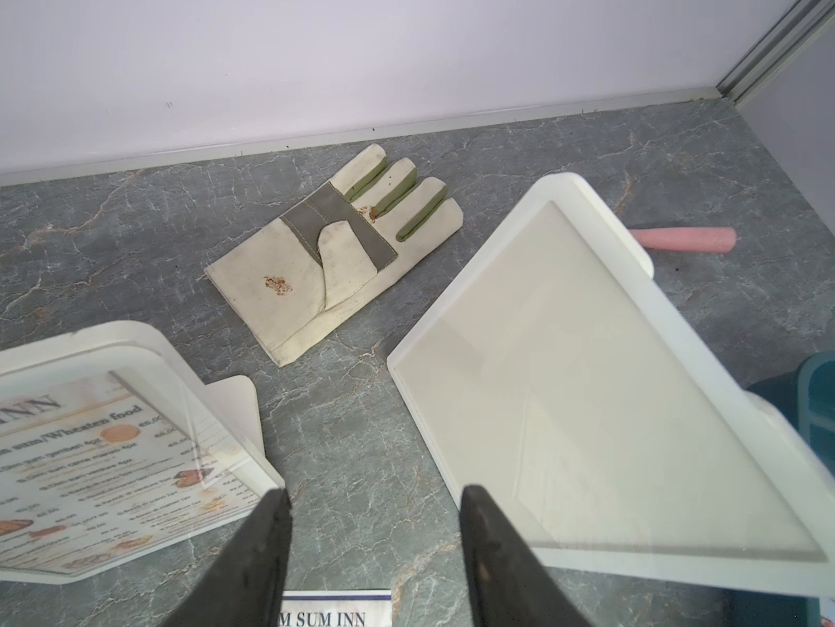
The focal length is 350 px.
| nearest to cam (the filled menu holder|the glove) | The filled menu holder |
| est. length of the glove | 250 mm |
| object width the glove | 134 mm |
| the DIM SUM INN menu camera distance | 147 mm |
